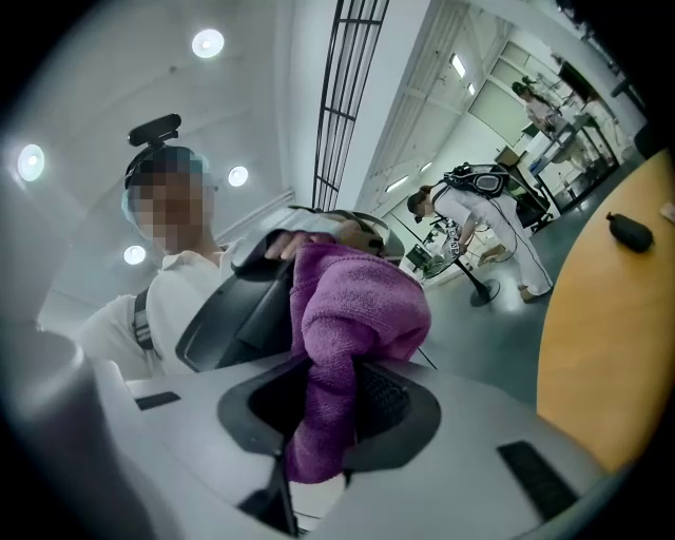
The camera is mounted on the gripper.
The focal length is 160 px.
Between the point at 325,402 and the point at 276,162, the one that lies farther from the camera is the point at 276,162.
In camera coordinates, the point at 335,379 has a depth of 8.1 cm.
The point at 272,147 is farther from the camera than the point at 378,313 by 308.2 cm.
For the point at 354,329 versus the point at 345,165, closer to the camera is the point at 354,329.
